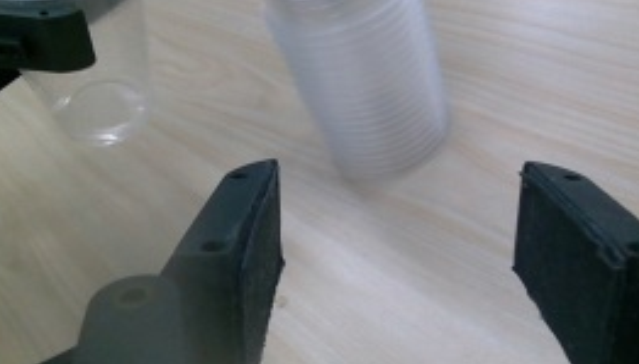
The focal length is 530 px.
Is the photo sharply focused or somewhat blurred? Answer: The photo is somewhat blurred, with soft detail across much of the scene.
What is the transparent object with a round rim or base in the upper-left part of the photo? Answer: It appears to be a clear plastic cup.
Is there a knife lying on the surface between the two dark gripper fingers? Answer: No, there is no knife between the gripper fingers.
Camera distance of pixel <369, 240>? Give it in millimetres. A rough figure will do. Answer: From the lens, pixel <369, 240> is about 251 mm away.
